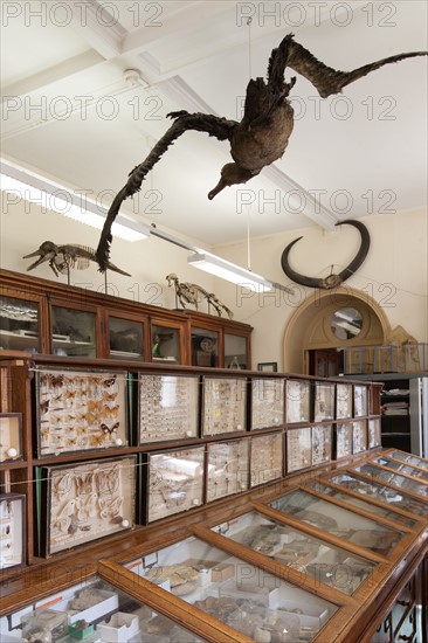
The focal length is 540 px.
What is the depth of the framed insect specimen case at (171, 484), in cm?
231.1
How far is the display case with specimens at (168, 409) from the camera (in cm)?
235.7
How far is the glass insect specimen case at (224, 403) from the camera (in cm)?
274.2
